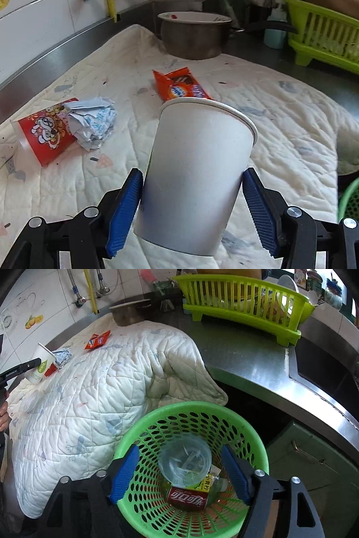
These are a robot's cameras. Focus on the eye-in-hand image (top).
Which has the larger depth value, the white paper cup at (197,170) or the orange snack wrapper at (178,85)?
orange snack wrapper
Estimate the white paper cup at (197,170)'s real width, not how big it looks in the image. [centimetres] No need to be exact. Digits only.
6
